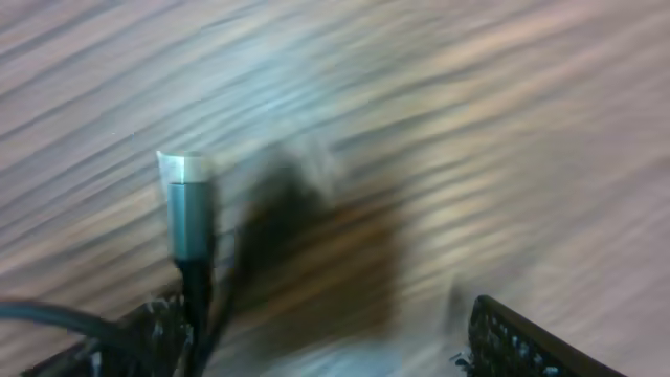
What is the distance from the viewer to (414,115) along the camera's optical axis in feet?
0.353

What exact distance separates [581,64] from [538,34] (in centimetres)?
1.9

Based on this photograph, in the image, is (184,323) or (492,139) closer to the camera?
(184,323)

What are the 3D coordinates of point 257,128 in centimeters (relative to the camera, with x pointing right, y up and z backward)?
(-2.2, 1.7, -10.1)

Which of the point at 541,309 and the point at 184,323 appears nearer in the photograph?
the point at 184,323

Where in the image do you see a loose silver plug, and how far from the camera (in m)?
[187,214], 0.098 m

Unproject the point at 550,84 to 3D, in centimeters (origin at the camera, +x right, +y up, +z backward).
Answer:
(7.4, 3.5, -11.4)

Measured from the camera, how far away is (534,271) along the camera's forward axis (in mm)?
114

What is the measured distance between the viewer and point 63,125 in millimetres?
93

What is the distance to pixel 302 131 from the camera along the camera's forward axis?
0.103 metres

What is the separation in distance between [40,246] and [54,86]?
0.146 feet

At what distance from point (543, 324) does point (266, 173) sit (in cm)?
10.6

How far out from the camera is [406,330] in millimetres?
108

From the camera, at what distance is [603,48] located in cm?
11.7

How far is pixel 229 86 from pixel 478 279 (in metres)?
0.099

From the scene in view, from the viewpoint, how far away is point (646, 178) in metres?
0.120

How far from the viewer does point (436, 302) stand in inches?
4.31
